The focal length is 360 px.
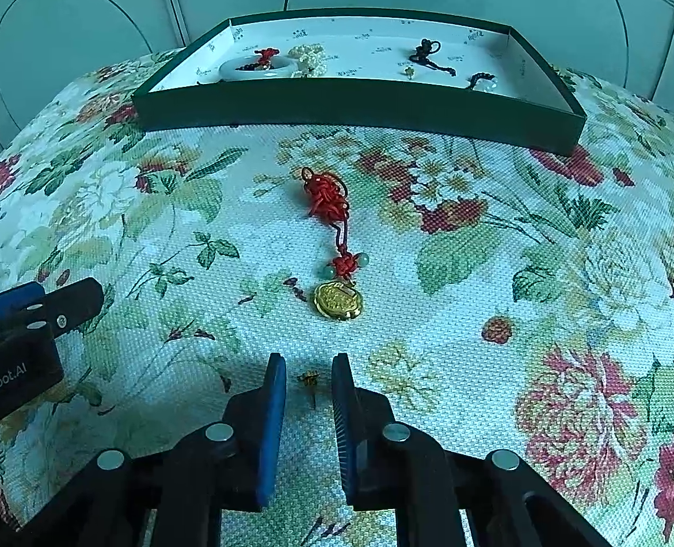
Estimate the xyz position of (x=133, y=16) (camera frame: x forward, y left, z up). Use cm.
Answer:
(37.1, 30.2, 40.0)

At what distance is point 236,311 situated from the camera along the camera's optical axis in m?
0.15

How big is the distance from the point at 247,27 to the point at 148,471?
17.25 inches

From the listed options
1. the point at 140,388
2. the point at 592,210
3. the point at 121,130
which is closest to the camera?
the point at 140,388

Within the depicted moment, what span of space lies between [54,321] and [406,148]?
0.21 metres

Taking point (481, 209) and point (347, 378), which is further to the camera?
point (481, 209)

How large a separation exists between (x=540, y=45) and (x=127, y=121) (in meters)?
0.49

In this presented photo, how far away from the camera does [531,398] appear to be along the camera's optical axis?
0.389ft

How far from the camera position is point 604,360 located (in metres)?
0.12

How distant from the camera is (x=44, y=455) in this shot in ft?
0.34

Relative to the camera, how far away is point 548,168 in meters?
0.20

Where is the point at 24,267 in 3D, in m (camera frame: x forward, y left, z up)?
(0.171, 0.210, 0.005)

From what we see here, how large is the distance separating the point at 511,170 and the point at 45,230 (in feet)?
1.04

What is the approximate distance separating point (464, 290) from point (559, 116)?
0.468ft

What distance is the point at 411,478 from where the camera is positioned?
0.06m

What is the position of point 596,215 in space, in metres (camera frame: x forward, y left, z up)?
(0.173, -0.160, 0.036)

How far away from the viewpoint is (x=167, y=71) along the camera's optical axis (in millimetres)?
250

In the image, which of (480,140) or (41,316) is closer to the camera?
(41,316)

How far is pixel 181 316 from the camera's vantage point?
0.483 ft

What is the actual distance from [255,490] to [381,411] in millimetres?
40

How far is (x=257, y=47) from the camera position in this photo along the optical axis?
1.099 ft

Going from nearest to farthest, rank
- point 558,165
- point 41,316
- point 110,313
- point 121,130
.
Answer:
1. point 41,316
2. point 110,313
3. point 558,165
4. point 121,130

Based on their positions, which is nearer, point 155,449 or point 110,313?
point 155,449
